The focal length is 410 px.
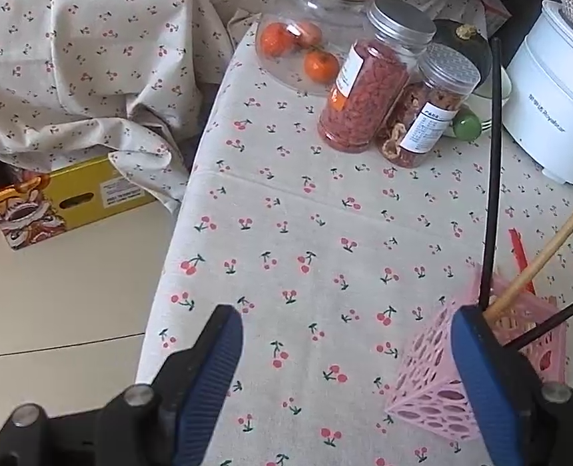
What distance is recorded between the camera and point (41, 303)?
539mm

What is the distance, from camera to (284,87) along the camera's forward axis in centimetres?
42.6

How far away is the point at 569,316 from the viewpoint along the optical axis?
20.5cm

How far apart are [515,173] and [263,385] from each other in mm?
398

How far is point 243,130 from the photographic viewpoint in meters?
0.37

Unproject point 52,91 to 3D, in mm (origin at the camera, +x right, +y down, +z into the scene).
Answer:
(-301, -169, 433)

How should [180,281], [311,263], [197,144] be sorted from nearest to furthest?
[180,281] < [311,263] < [197,144]

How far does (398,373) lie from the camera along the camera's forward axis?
10.95 inches

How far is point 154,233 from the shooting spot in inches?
25.65

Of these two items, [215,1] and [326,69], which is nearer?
[326,69]

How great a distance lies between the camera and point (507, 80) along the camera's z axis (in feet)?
1.40

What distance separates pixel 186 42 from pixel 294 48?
14.5 centimetres

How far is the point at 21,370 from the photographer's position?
0.48m

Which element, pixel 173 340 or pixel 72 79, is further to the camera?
pixel 72 79

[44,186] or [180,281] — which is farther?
[44,186]

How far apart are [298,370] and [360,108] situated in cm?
22.5

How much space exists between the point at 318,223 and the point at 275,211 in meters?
0.04

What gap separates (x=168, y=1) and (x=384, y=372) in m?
0.44

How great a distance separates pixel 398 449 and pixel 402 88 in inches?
11.48

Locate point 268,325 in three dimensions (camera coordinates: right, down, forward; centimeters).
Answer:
(-1.3, 6.4, 28.0)

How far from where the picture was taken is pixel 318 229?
13.11 inches

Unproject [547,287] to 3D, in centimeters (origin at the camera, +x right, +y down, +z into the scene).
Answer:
(26.6, 6.1, 35.9)

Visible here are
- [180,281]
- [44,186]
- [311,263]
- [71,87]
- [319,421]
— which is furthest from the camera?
[44,186]
